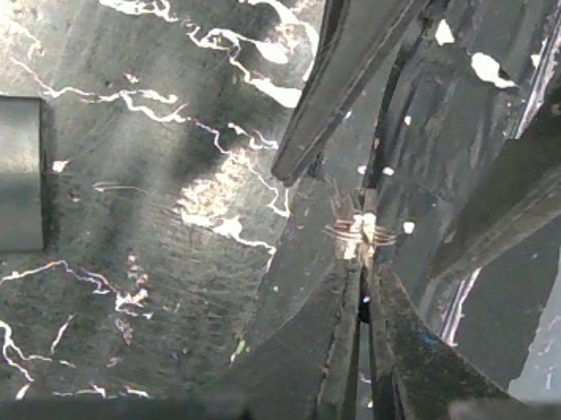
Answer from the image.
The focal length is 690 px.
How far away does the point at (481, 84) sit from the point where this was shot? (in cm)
Roughly 33.7 cm
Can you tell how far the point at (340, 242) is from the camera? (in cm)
Roughly 32.5 cm
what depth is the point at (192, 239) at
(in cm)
Roughly 30.3 cm
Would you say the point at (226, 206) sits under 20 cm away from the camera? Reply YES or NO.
NO
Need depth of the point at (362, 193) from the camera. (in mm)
Roughly 324 mm
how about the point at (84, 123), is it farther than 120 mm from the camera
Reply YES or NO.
YES
